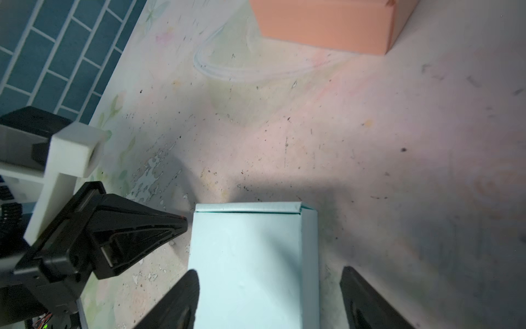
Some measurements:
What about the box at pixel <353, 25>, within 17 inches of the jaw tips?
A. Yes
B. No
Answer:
A.
